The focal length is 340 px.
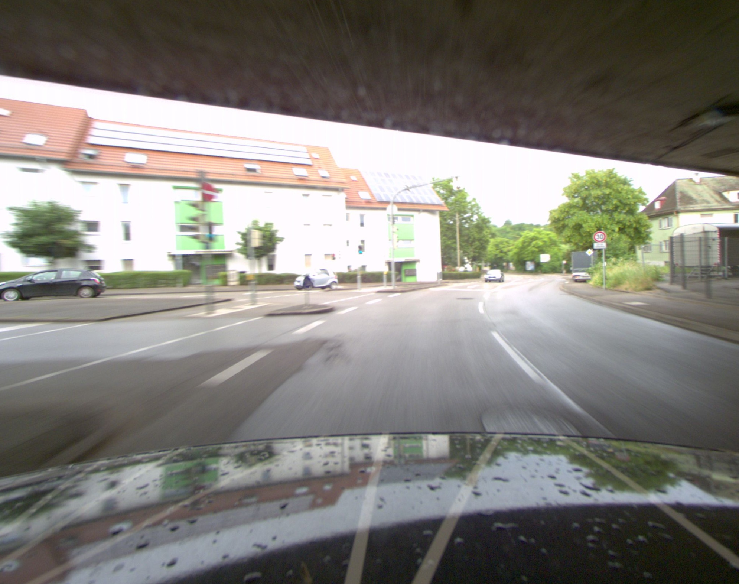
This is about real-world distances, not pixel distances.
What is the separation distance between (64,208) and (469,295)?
84.3 feet

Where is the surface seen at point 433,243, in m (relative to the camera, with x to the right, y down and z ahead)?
(7.90, -5.89, 40.43)

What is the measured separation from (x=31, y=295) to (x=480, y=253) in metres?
50.1

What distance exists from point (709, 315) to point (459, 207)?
148 ft

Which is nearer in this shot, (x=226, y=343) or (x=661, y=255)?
(x=226, y=343)

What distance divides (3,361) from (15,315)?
6.46 meters

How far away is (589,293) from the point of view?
16.8m

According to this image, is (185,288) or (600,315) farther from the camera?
(185,288)

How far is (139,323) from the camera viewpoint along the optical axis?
31.3ft

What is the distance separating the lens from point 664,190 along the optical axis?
4168 centimetres

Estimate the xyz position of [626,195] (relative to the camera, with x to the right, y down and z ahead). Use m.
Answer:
(28.89, -10.78, 35.72)

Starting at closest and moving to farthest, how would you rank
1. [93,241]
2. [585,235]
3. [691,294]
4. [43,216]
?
[691,294], [43,216], [93,241], [585,235]

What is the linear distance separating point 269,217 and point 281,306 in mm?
17848

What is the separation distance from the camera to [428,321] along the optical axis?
941cm

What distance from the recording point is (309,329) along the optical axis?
8623 millimetres

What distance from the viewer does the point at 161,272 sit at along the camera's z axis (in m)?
23.4

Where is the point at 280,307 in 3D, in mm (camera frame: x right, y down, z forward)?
(-3286, 554, 12910)

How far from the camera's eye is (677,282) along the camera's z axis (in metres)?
13.4

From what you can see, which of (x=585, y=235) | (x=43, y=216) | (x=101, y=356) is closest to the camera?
(x=101, y=356)

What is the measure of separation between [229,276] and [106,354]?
2012 cm

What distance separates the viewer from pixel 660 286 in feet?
47.8

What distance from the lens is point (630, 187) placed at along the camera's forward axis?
36.2 meters
